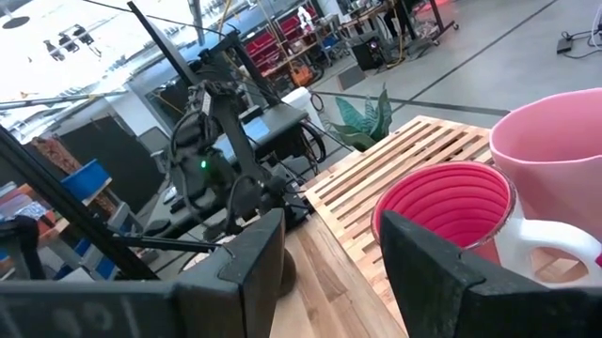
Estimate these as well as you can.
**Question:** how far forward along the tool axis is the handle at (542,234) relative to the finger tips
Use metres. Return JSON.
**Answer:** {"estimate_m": 0.033}

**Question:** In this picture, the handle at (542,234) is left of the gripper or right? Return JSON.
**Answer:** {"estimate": "right"}

